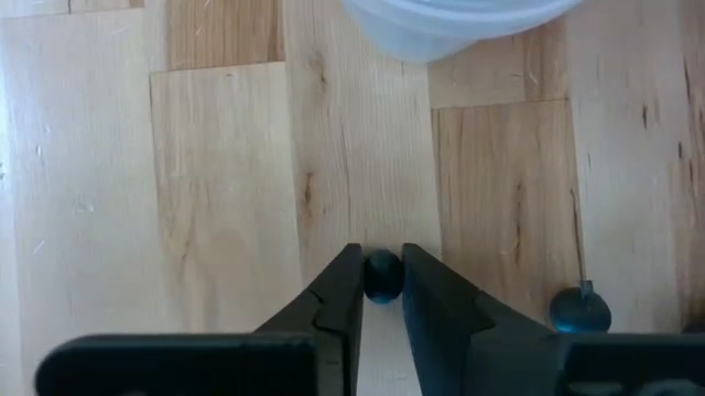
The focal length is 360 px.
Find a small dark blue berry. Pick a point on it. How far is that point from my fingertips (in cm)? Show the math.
Where the fingertips would meet: at (388, 264), depth ≈ 11.0 cm
Small dark blue berry: at (383, 274), depth ≈ 9.9 cm
Ahead = object depth − fingertip depth = 9.9 − 11.0 = -1.1 cm
Right of the fingertips ≈ -0.2 cm
Down from the fingertips ≈ 0.1 cm
Total distance = √(ahead² + right² + down²) = √((-1.1)² + (-0.2)² + 0.1²) = 1.1 cm
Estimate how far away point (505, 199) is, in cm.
10.4
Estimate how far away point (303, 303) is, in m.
0.068
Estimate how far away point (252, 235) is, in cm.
10.6
